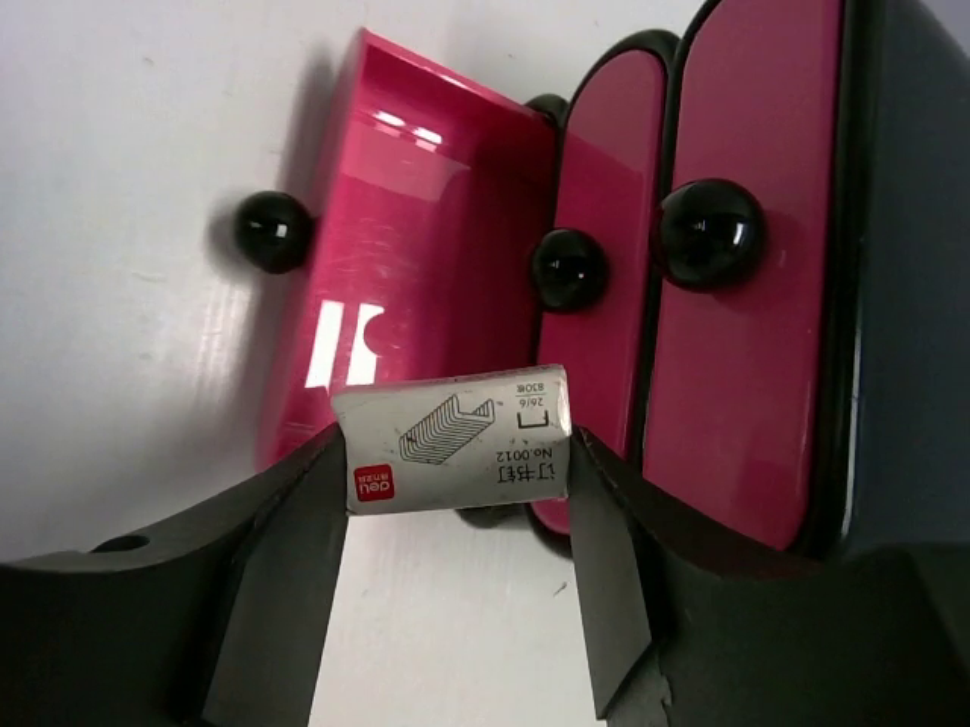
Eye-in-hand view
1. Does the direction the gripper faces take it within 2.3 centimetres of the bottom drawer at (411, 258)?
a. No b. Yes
a. No
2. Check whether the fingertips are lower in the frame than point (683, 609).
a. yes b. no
b. no
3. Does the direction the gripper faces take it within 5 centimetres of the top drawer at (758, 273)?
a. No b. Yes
a. No
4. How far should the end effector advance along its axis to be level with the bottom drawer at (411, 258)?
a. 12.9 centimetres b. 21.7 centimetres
a. 12.9 centimetres
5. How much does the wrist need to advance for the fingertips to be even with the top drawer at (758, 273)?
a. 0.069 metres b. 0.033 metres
b. 0.033 metres
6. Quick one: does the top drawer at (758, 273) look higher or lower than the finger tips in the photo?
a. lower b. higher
b. higher
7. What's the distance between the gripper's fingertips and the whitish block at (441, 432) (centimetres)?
1.6 centimetres
